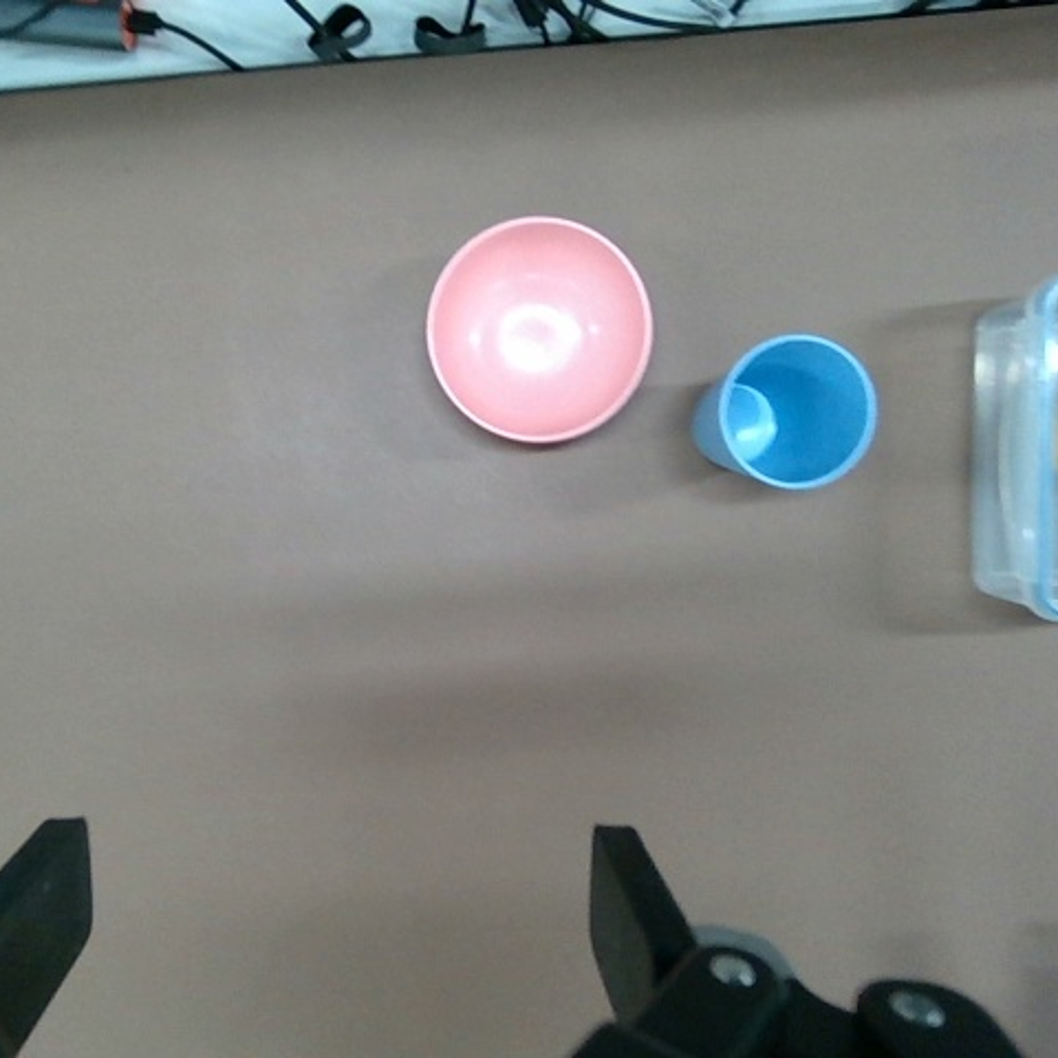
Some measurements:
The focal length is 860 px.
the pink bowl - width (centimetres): 13.7
